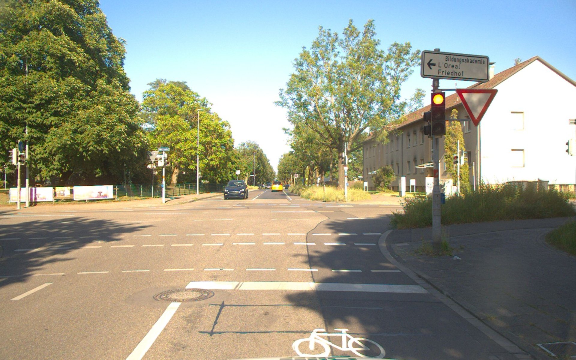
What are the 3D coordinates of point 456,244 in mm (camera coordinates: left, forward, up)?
(-3483, 10319, -1367)

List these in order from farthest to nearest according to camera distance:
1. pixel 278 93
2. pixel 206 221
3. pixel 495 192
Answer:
pixel 278 93 → pixel 206 221 → pixel 495 192

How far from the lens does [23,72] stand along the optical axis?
3340 cm

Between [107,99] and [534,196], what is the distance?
23.9 m

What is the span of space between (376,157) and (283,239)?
54693 millimetres

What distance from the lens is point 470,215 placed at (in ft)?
46.7

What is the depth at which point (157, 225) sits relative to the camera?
16.3 m

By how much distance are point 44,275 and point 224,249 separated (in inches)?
138

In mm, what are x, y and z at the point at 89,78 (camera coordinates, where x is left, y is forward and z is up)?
(13603, 32421, 6297)

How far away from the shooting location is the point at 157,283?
7.15 m

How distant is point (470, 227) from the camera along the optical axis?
12.7 metres

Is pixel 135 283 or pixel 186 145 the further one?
pixel 186 145

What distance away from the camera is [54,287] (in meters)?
7.01

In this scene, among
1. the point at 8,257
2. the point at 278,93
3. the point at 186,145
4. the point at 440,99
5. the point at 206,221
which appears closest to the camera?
the point at 8,257

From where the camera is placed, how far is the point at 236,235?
43.1ft

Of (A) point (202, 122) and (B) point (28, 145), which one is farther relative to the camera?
(A) point (202, 122)

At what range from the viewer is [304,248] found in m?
10.4

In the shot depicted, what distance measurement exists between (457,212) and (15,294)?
11.6 meters

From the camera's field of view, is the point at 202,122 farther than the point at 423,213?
Yes

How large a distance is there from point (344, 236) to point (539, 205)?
6.07 metres

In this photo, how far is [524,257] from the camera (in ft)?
28.5

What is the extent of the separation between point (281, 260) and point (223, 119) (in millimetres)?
53557

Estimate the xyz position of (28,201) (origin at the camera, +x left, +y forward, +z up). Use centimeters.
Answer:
(1606, 2939, -143)
